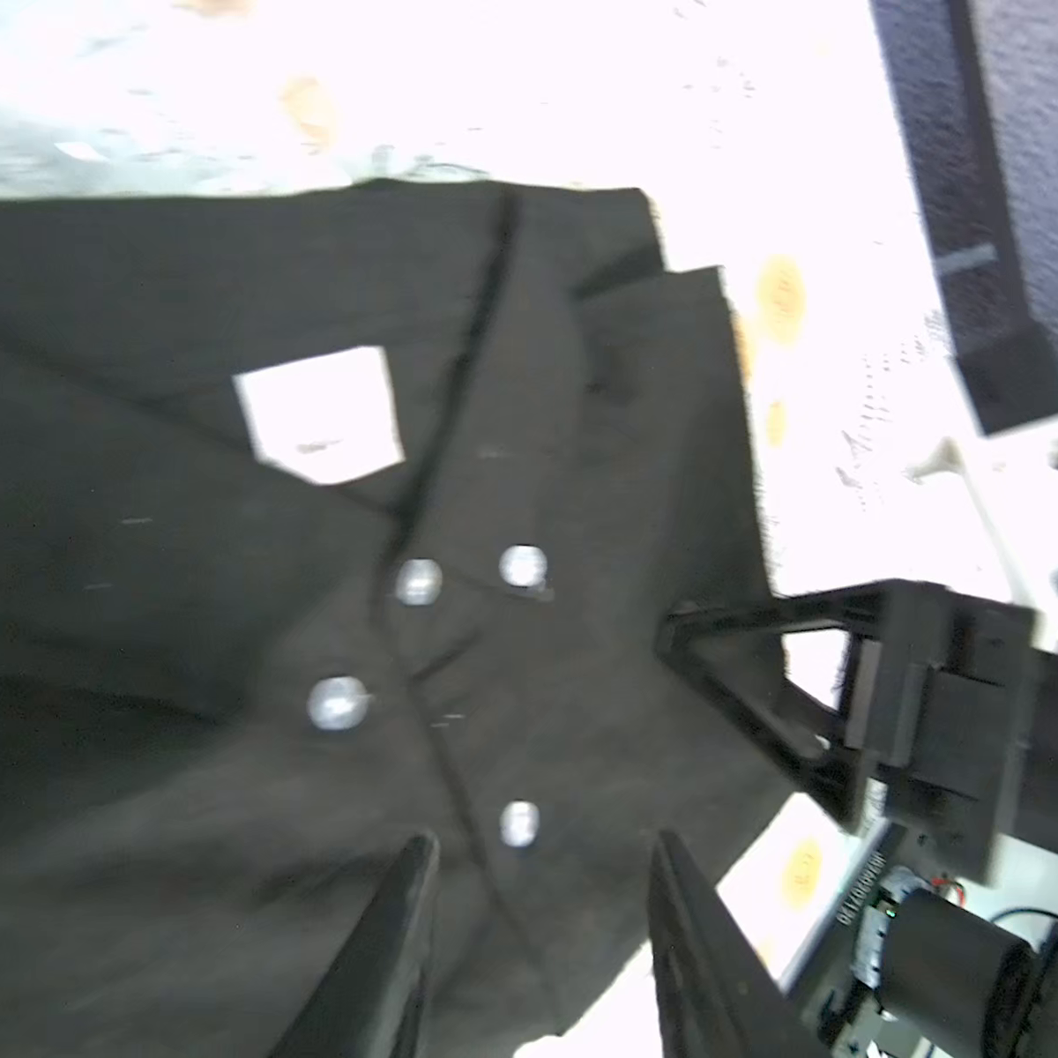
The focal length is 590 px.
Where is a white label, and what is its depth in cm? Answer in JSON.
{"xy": [317, 406], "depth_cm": 14.7}
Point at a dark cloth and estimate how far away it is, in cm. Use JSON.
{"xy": [77, 868], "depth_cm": 11.5}
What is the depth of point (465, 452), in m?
0.16
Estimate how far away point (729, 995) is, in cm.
6.4
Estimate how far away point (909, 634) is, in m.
0.15
